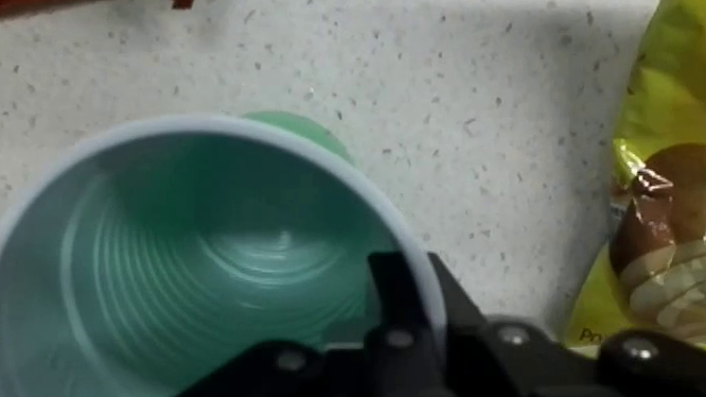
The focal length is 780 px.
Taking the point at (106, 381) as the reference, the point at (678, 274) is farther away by 6.3 centimeters.
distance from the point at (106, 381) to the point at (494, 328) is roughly 9.8 centimeters
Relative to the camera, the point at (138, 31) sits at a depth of 26.3 centimeters.
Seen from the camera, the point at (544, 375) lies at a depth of 11.8 centimeters.
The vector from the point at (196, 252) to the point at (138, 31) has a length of 9.3 centimeters.
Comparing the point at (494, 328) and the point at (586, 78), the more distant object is the point at (586, 78).
